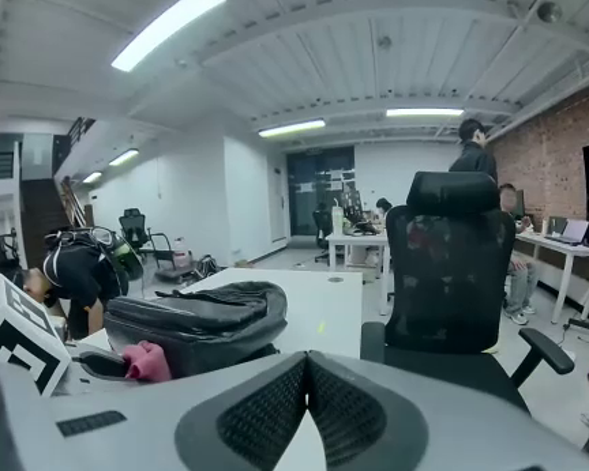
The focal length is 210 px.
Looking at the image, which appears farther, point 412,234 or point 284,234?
point 284,234

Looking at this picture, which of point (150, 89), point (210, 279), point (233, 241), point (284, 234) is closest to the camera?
point (210, 279)

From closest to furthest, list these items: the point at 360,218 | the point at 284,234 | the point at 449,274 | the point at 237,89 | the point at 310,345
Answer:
1. the point at 310,345
2. the point at 449,274
3. the point at 360,218
4. the point at 237,89
5. the point at 284,234

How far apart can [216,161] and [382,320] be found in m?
3.362

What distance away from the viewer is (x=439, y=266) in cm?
64.6

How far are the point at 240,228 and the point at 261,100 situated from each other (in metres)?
2.200

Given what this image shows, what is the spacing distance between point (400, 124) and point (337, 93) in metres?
1.462

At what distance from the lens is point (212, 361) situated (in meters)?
0.226

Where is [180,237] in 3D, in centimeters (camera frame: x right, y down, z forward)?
(-211.9, 1.5, 360.8)

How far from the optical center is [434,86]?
2315mm

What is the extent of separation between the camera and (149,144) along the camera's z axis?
12.878 ft

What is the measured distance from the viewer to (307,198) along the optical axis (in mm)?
5020

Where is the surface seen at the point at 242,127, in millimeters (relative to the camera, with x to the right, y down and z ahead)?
(-992, -2032, 3623)

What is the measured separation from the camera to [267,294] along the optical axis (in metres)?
0.454

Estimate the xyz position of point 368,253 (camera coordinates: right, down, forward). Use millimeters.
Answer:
(1036, 251, 2744)

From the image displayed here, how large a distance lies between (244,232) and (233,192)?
2.459ft

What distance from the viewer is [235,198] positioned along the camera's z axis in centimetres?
354.0

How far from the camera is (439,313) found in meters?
0.628

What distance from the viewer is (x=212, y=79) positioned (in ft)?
7.654

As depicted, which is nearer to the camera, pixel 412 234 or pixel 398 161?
pixel 412 234

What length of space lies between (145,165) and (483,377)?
5743 millimetres

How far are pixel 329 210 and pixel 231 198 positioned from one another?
67.00 inches

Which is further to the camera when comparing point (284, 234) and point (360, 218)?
point (284, 234)
